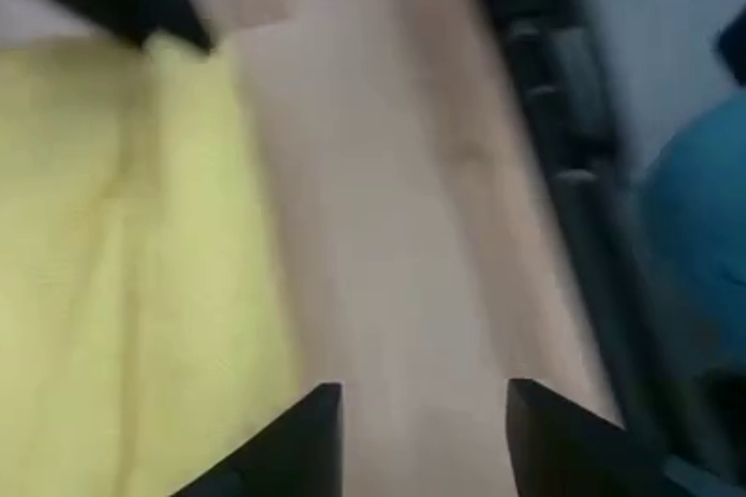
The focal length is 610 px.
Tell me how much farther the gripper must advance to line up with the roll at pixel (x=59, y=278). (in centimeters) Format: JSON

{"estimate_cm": 5.5}

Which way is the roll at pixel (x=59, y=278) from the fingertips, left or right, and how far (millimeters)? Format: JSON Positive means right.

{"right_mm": -91}

